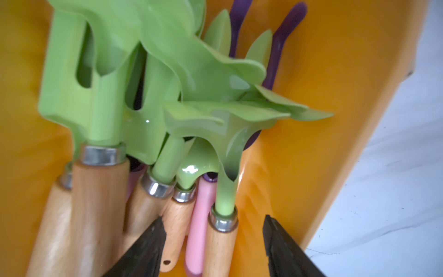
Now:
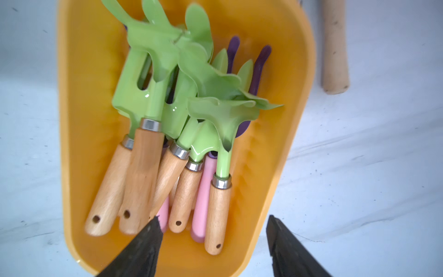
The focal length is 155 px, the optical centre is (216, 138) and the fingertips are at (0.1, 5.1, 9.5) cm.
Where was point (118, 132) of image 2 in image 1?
[62, 150]
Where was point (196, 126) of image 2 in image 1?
[180, 146]
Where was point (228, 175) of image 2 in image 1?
[232, 210]
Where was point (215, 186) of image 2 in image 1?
[214, 227]
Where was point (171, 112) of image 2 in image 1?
[142, 123]
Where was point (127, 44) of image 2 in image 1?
[47, 3]
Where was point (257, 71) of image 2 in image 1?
[275, 49]
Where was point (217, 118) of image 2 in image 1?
[215, 134]
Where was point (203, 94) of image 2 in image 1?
[191, 94]
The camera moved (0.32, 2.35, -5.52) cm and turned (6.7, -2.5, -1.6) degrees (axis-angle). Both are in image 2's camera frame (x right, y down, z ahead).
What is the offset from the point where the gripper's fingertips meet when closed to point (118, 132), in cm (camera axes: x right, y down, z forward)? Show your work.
Same point in image 1: (62, 150)
Lens distortion: small
Without the rotation = (62, 150) rotated by (-6.7, 2.5, 1.6) degrees = (72, 163)
Parallax in x = 72 − 118 = -46 px
Pixels from centre = 72 − 216 = -144 px
Depth = (focal length × move right − pixels from centre × move ahead) ÷ parallax = (155 × 0.32 − (-144) × (-5.52)) ÷ (-46) = (49.6 − 794.88) ÷ (-46) = -745.28 ÷ (-46) = 16.2 cm
Right of the camera = (x − centre x) × depth ÷ focal length = (118 − 216) × 16.2 ÷ 155 = -10.2 cm
Down from the camera = (y − centre y) × depth ÷ focal length = (132 − 138) × 16.2 ÷ 155 = -0.6 cm
From the fingertips = (right, down, depth) − fingertips = (-10.2, -0.6, 16.2) − (0.1, 5.1, 9.5) = (-10.3, -5.7, 6.7) cm
Would the fingertips close on that exact spot? no
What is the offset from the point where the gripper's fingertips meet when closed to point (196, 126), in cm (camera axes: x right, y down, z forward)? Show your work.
Same point in image 1: (180, 146)
Lens distortion: small
Without the rotation = (180, 146) rotated by (-6.7, 2.5, 1.6) degrees = (186, 163)
Parallax in y = 163 − 126 = 37 px
Pixels from centre = 163 − 138 = 25 px
Depth = (focal length × move down − pixels from centre × move ahead) ÷ parallax = (155 × 2.35 − 25 × (-5.52)) ÷ 37 = (364.25 − (-138)) ÷ 37 = 502.25 ÷ 37 = 13.6 cm
Right of the camera = (x − centre x) × depth ÷ focal length = (196 − 216) × 13.6 ÷ 155 = -1.8 cm
Down from the camera = (y − centre y) × depth ÷ focal length = (126 − 138) × 13.6 ÷ 155 = -1.1 cm
From the fingertips = (right, down, depth) − fingertips = (-1.8, -1.1, 13.6) − (0.1, 5.1, 9.5) = (-1.9, -6.2, 4.1) cm
Would the fingertips close on that exact spot? no
